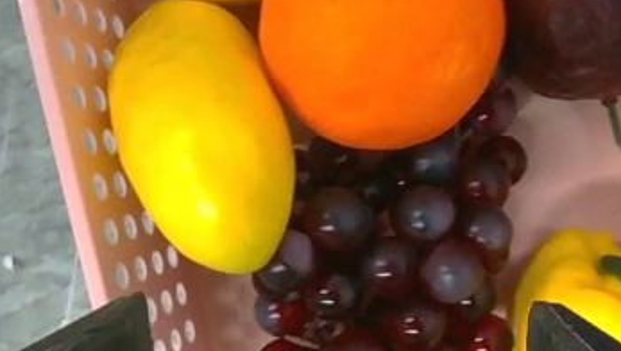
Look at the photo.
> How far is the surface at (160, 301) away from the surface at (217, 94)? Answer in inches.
3.6 in
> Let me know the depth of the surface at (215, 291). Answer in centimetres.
32.1 cm
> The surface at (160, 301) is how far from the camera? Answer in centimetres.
28.0 cm
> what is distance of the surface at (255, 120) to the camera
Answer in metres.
0.226 m
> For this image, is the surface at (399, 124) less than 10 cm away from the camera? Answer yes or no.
No
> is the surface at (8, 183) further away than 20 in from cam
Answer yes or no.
No
